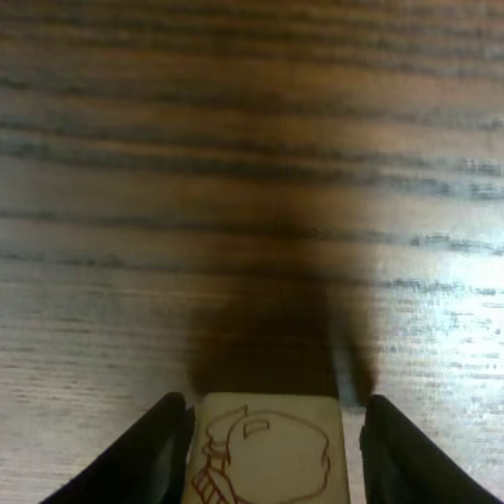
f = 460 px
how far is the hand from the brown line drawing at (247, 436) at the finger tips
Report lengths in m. My estimate: 0.011 m.
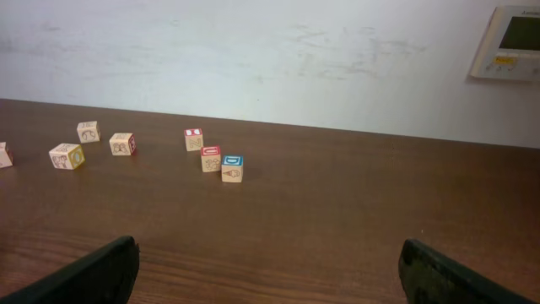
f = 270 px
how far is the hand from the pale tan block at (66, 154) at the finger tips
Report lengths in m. My estimate: 0.447 m.
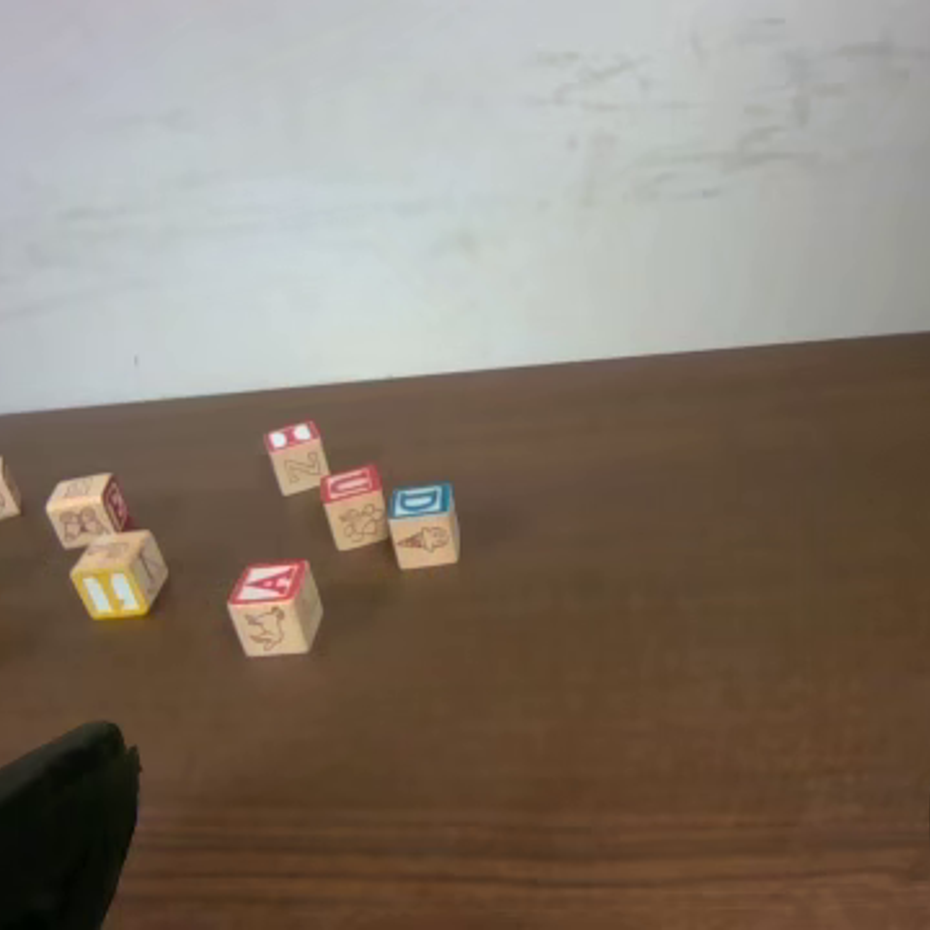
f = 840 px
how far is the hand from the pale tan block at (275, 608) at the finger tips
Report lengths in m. My estimate: 0.297 m.
